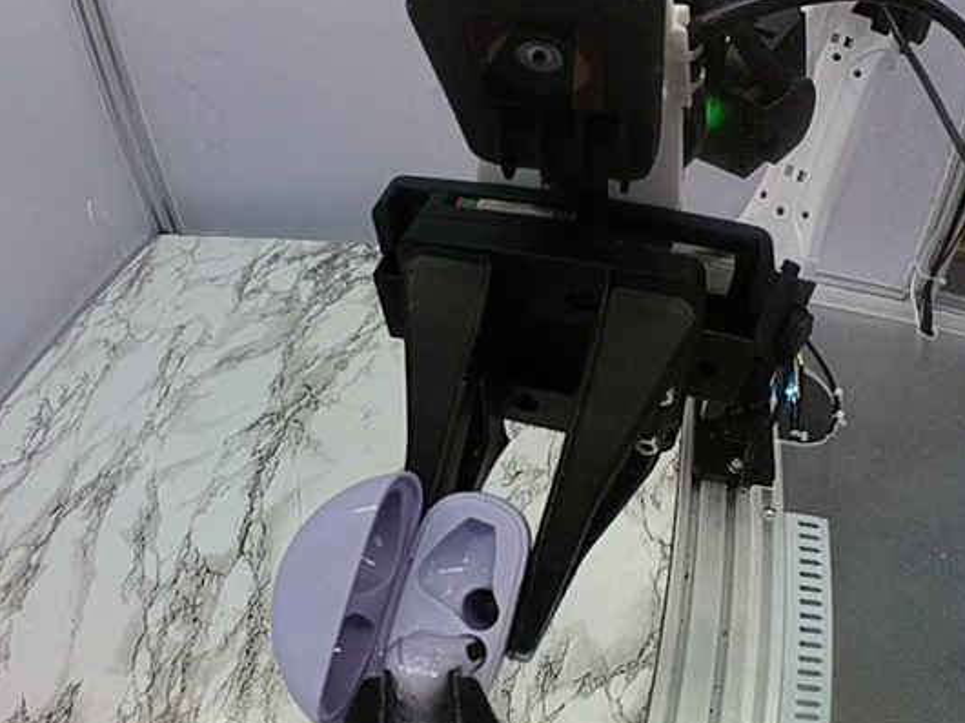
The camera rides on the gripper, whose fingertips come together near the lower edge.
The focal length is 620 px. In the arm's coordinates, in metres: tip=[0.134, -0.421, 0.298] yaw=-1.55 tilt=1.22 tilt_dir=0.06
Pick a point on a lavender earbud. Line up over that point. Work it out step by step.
Lavender earbud: at (425, 672)
Where the gripper would land: (421, 704)
Gap right in the picture ≈ 0.001 m
Gap up in the picture ≈ 0.004 m
Picture right, in the arm's axes = (cos(yaw), sin(yaw)) = (cos(-1.55), sin(-1.55)) = (0.021, -1.000)
Picture up, in the arm's axes = (-sin(yaw), cos(yaw)) = (1.000, 0.021)
Move = gap right × picture right + gap up × picture up = 0.001 × (0.021, -1.000) + 0.004 × (1.000, 0.021) = (0.004, -0.001) m
Target = tip + move = (0.134, -0.421) + (0.004, -0.001) = (0.138, -0.422) m
Length of the move = √(0.004² + (-0.001)²) = 0.004 m
Lined up before the move (within 0.02 m)? 0.004 < 0.02, so yes
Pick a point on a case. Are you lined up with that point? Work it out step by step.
Case: at (405, 600)
Where the gripper would land: (421, 704)
Gap right in the picture ≈ -0.003 m
Gap up in the picture ≈ 0.018 m
Picture right, in the arm's axes = (cos(yaw), sin(yaw)) = (cos(-1.55), sin(-1.55)) = (0.021, -1.000)
Picture up, in the arm's axes = (-sin(yaw), cos(yaw)) = (1.000, 0.021)
Move = gap right × picture right + gap up × picture up = -0.003 × (0.021, -1.000) + 0.018 × (1.000, 0.021) = (0.018, 0.003) m
Target = tip + move = (0.134, -0.421) + (0.018, 0.003) = (0.152, -0.418) m
Length of the move = √(0.018² + 0.003²) = 0.018 m
Lined up (within 0.02 m)? 0.018 < 0.02, so yes
